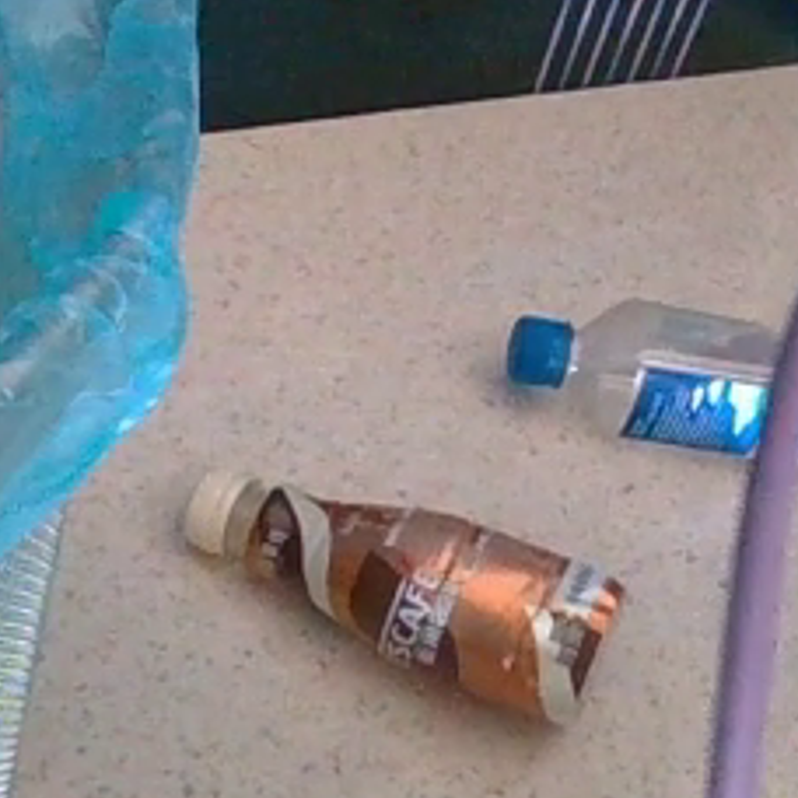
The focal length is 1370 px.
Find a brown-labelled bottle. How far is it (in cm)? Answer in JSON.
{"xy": [421, 593], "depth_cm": 48.5}
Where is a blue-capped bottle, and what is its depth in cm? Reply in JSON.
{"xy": [701, 379], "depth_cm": 59.6}
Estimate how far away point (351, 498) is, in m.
0.572
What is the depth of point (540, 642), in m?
0.478
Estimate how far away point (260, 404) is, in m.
0.596
